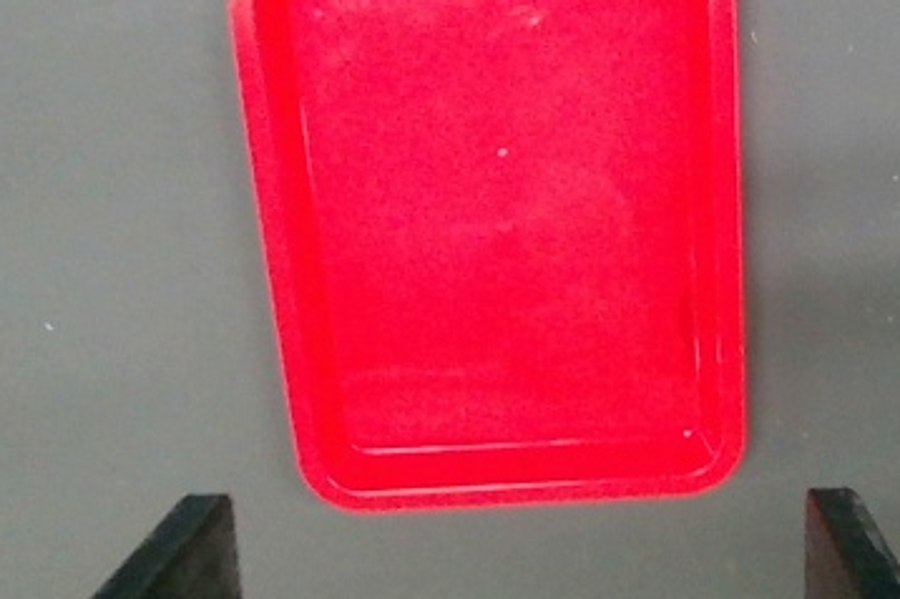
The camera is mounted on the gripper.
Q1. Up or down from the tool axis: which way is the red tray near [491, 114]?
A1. up

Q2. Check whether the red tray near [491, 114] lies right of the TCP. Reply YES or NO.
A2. NO

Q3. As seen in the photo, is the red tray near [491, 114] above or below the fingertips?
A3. above

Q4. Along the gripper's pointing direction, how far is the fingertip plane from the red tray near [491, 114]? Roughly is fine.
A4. 15 in

